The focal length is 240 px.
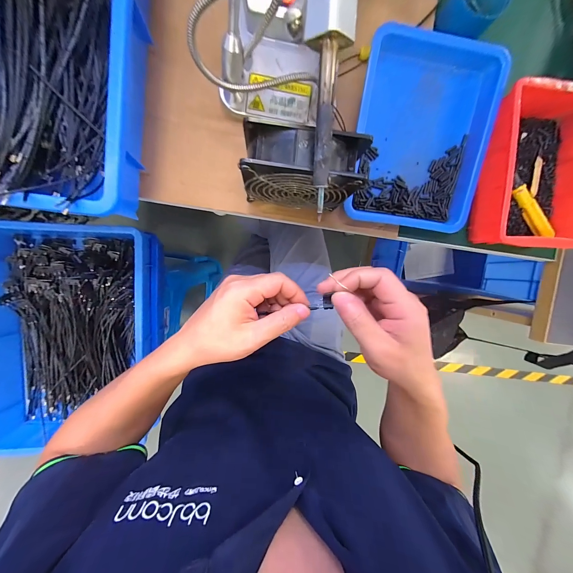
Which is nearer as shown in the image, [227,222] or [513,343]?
[513,343]

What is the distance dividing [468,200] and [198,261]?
0.854m

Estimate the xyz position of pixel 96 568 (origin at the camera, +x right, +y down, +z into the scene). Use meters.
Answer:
(-0.126, 0.186, 0.160)

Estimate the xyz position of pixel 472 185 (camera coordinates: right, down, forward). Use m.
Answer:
(0.245, -0.133, 0.320)

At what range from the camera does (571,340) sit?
1.274 feet

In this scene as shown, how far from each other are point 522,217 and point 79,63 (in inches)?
23.14

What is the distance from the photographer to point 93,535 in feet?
0.586

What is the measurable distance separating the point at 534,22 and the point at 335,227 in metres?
0.410

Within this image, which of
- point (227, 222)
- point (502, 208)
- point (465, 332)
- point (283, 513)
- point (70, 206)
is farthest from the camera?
point (227, 222)

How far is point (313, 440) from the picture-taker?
0.267m

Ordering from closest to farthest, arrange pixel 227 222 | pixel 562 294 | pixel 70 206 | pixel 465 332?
pixel 70 206 < pixel 562 294 < pixel 465 332 < pixel 227 222

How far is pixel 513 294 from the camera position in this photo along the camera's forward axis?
88.0 centimetres

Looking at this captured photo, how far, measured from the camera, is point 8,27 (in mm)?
233

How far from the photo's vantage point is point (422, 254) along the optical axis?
0.987m

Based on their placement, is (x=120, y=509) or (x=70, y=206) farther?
(x=70, y=206)

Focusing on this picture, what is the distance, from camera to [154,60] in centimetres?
29.6

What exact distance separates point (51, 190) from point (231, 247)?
691 mm

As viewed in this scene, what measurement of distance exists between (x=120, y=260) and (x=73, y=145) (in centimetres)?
26.0

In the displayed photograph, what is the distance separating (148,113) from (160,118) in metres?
0.015

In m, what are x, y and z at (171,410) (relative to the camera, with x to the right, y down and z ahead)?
(-0.206, 0.222, 0.435)

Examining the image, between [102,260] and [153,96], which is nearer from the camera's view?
[153,96]

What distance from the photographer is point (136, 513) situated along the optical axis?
0.187 m

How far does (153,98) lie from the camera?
0.994ft
